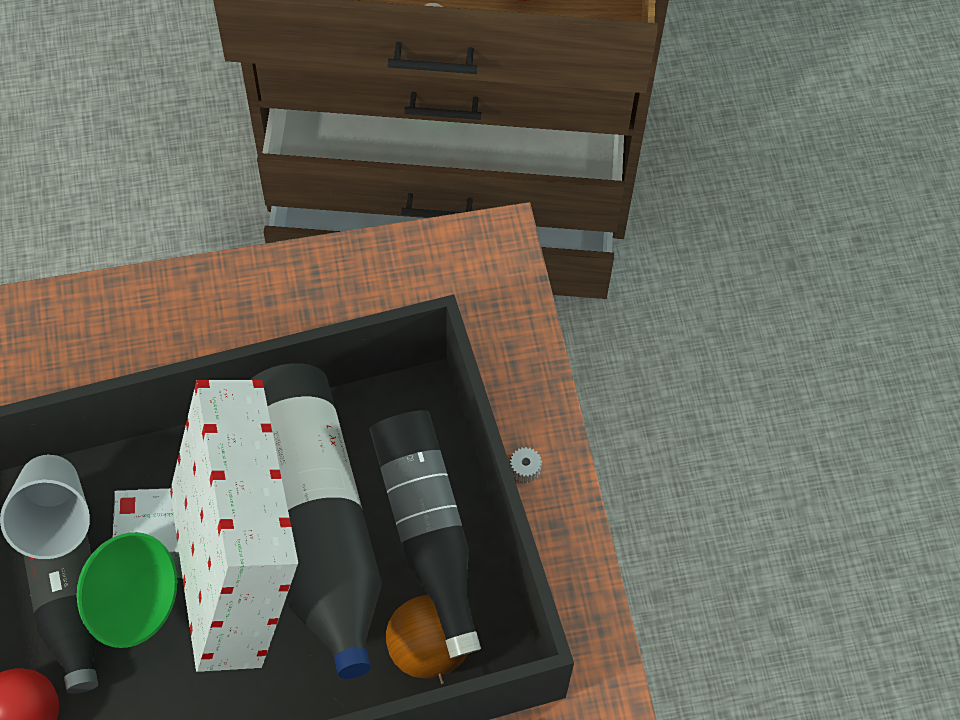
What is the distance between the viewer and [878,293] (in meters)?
2.623

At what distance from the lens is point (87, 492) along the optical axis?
1.701 metres

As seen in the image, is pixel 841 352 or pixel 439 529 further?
pixel 841 352

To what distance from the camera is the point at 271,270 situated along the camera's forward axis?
1826mm

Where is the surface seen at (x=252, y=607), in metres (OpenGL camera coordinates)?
(-0.198, -0.215, -1.436)

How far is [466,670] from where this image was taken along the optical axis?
162.4cm

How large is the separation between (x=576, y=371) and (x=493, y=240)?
731 mm

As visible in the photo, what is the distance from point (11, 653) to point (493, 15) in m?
0.907

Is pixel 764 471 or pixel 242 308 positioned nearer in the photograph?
pixel 242 308

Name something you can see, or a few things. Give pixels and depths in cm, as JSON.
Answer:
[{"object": "cup", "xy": [45, 509], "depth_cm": 161.5}, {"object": "box", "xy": [231, 525], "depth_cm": 140.7}]

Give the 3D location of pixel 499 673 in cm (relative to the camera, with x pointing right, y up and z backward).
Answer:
(1.8, -28.5, -150.3)

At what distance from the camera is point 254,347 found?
1648mm

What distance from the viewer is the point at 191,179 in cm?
269.5

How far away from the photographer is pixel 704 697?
91.50 inches

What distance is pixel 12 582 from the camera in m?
1.656

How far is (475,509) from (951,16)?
1.621 meters

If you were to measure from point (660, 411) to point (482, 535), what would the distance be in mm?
885

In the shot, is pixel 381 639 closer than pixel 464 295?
Yes
